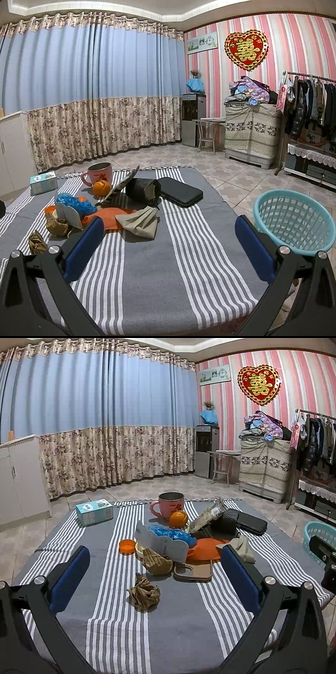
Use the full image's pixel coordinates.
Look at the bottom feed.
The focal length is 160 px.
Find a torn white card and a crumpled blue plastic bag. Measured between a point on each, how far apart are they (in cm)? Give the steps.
Torn white card: at (162, 542), depth ≈ 29.7 cm
Crumpled blue plastic bag: at (172, 534), depth ≈ 30.9 cm
Offset in the image plane ≈ 2.4 cm
Depth offset = 30.9 − 29.7 = 1.2 cm
Total distance = √(offset in the image plane² + depth offset²) = √(2.4² + 1.2²) = 2.7 cm
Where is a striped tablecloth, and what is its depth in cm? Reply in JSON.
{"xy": [113, 622], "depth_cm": 17.5}
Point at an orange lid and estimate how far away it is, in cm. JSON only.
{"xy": [127, 546], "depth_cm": 35.6}
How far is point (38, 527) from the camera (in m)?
1.328
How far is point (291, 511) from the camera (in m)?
1.495
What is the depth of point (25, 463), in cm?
119.9
